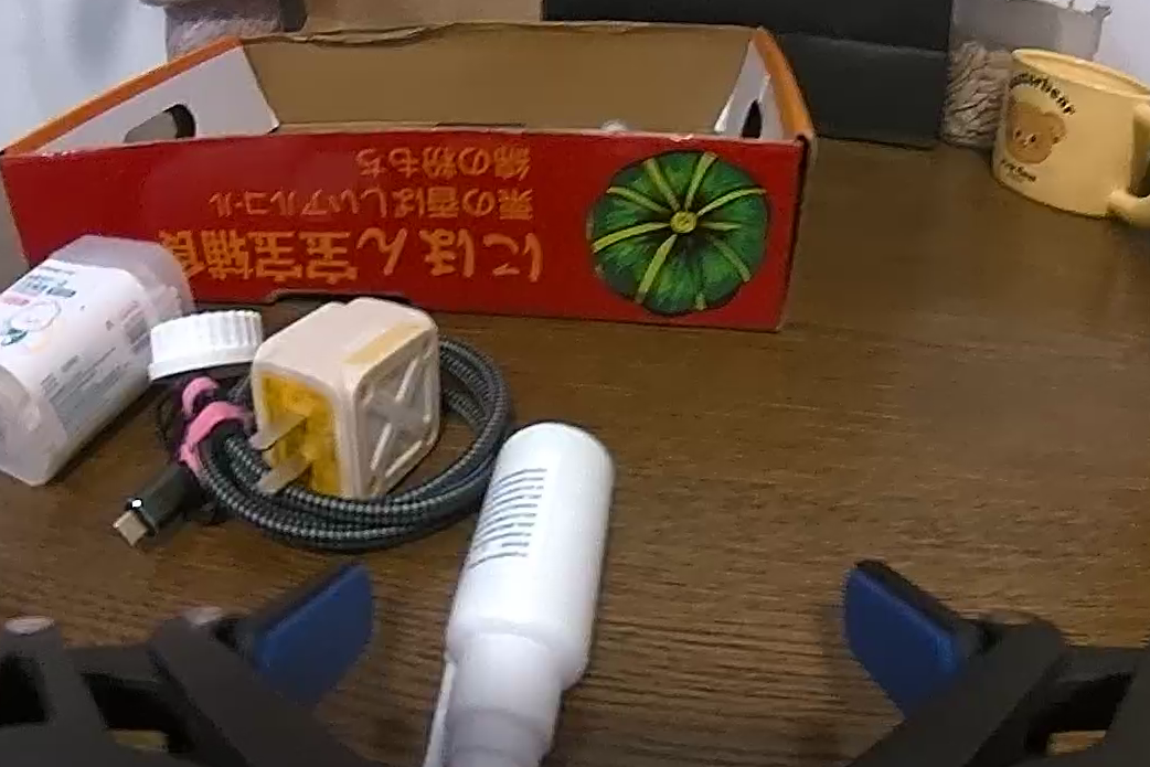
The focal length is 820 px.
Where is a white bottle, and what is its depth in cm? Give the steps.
Location: (528, 588)
Edges: (451, 614), (590, 638)
Span in the image = √((590 − 451)² + (638 − 614)²) = 141 px
Actual span ≈ 2.8 cm
Distance from the camera = focal length × actual span ÷ span in the image = 820 × 2.8 ÷ 141 = 16.3 cm
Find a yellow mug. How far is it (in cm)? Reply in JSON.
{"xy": [1079, 129], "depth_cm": 39.4}
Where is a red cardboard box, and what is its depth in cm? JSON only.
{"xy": [540, 169], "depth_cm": 26.3}
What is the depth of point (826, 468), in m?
0.232
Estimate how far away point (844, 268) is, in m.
0.341
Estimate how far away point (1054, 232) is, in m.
0.391
